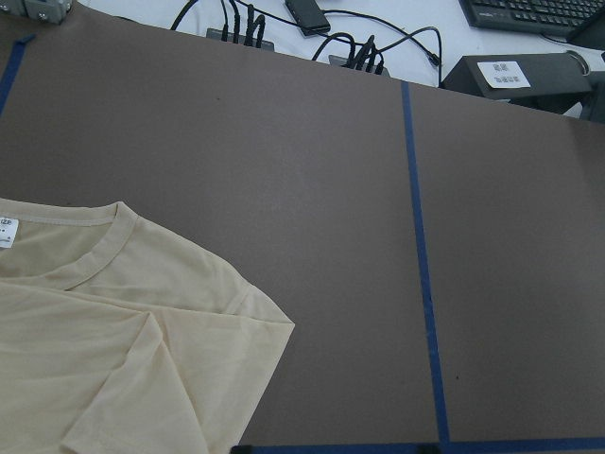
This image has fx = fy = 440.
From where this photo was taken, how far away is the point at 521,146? By my estimate, the point at 521,146 is 542 millimeters from the camera.
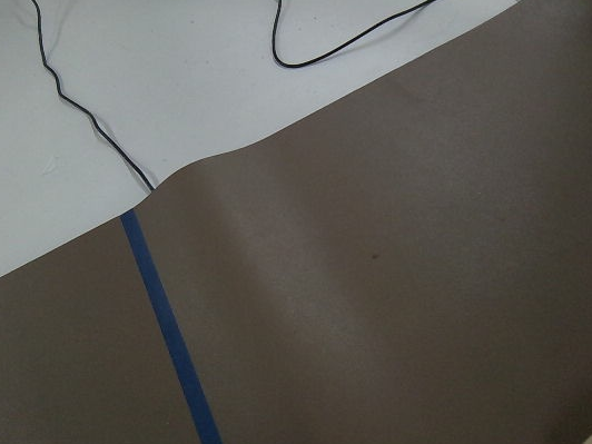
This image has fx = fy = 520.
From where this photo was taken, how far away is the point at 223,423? By my estimate, the point at 223,423 is 255 millimeters from the camera.
